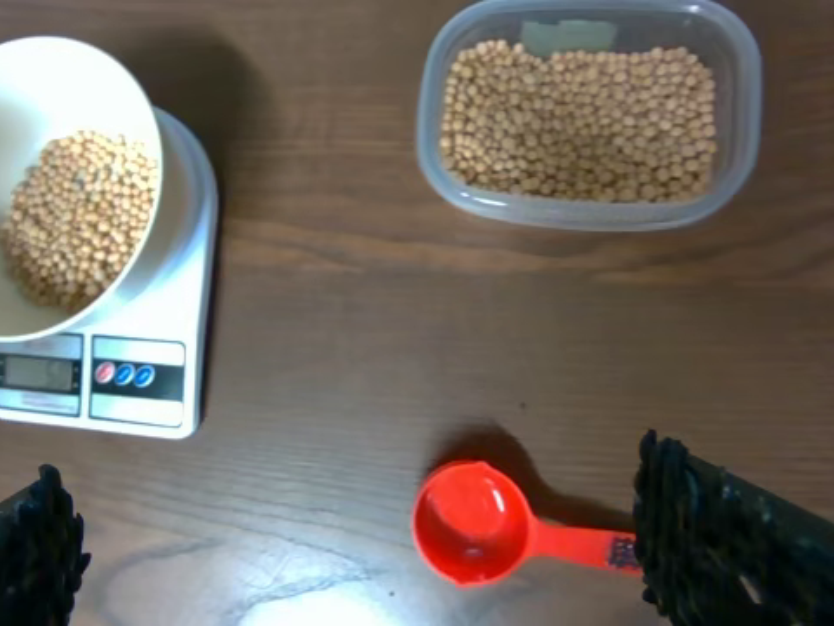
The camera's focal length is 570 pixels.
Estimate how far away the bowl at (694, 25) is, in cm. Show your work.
Real size ≈ 16.3 cm
Opposite edges: (417, 115), (760, 115)
Apparent size = 760 − 417 = 343 px
Distance from the camera = focal length × real size / apparent size = 570 × 16.3 / 343 = 27.1 cm
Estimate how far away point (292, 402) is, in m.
0.36
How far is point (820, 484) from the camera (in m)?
0.30
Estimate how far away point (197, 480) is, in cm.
36.7
